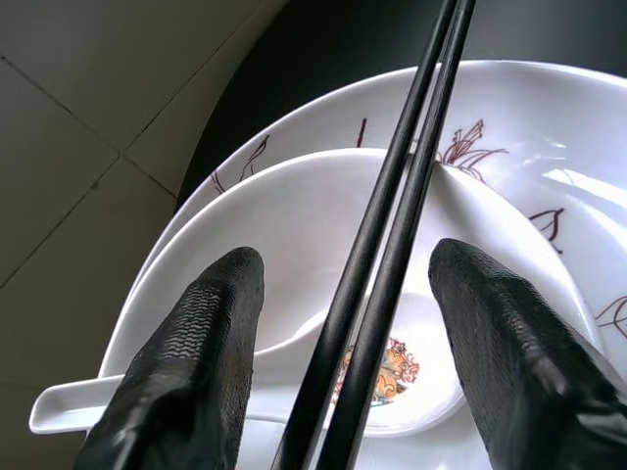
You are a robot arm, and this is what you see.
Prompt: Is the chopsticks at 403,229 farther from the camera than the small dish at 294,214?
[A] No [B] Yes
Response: [A]

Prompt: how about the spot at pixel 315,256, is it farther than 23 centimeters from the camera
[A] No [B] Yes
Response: [A]

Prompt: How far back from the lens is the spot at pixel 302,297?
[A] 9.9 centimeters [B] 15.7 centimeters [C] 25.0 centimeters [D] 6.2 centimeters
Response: [B]

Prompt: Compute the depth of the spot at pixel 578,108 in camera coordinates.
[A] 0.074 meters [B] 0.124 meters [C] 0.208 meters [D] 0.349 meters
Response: [B]

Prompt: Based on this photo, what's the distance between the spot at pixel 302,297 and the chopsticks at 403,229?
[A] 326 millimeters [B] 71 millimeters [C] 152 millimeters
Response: [B]

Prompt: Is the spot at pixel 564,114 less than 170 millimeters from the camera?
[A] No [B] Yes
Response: [B]

